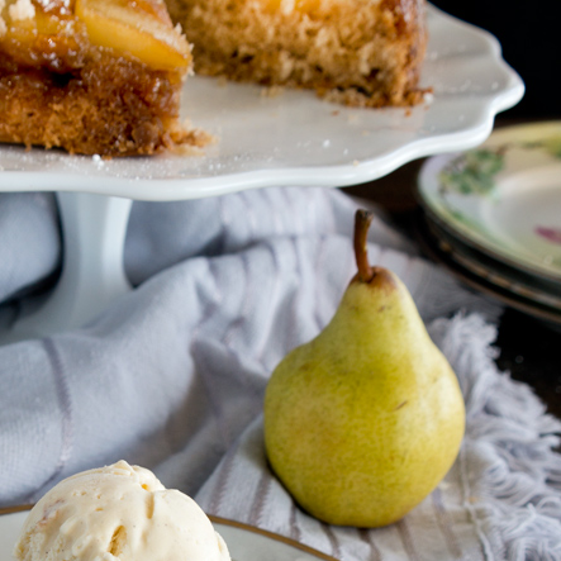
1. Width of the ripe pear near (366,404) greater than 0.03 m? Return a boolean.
True
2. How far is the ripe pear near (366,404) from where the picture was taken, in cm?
50.9 cm.
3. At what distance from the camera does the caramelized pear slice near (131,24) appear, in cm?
54.0 cm.
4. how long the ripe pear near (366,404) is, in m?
0.096 m.
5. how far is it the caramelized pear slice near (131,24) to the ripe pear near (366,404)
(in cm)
14.8 cm.
